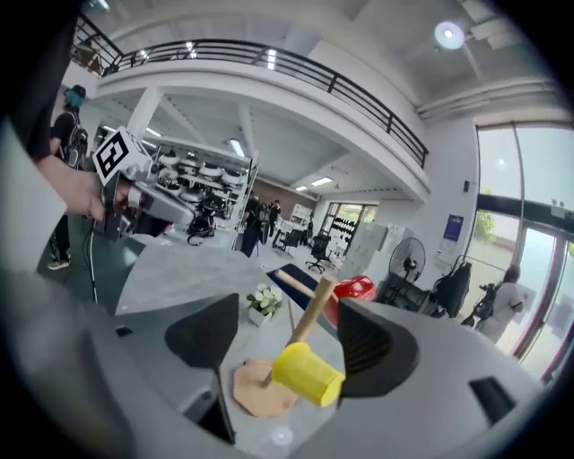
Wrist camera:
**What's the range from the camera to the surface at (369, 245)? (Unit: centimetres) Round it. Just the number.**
294

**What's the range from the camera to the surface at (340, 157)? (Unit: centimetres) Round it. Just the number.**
230

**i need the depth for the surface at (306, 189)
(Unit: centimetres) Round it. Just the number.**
505

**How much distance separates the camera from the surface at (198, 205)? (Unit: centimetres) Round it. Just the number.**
156

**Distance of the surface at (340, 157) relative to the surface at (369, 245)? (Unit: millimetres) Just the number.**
2073

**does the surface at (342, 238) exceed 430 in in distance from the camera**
Nope.

